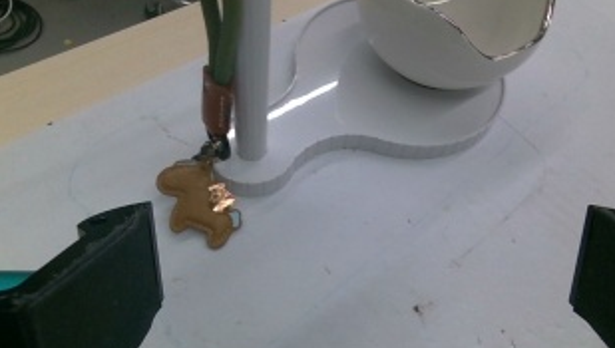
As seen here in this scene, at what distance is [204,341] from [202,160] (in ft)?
0.347

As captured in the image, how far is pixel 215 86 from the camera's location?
218 millimetres

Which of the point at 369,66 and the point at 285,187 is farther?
the point at 369,66

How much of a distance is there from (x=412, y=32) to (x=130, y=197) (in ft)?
0.668

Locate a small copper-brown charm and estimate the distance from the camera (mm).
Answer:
(202, 197), 259 mm

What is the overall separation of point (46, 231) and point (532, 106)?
0.361m

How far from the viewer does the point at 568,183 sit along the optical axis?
30.8 cm

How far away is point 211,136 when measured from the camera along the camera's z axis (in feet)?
0.808

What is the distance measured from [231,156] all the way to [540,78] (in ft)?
0.907

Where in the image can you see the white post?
(253, 48)

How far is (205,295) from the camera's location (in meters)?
0.239

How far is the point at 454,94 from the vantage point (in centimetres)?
32.9

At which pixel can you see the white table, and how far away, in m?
(418, 287), 0.253 m

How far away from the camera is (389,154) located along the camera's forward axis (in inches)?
11.97

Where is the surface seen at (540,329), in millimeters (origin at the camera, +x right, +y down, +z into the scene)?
(138, 92, 245)

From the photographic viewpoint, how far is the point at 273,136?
0.289 metres

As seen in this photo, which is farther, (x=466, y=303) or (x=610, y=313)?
(x=466, y=303)

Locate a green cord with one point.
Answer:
(217, 18)

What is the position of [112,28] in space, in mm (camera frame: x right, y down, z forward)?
(-565, -421, 1285)

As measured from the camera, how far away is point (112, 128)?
29.8 cm

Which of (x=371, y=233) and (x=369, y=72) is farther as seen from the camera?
(x=369, y=72)
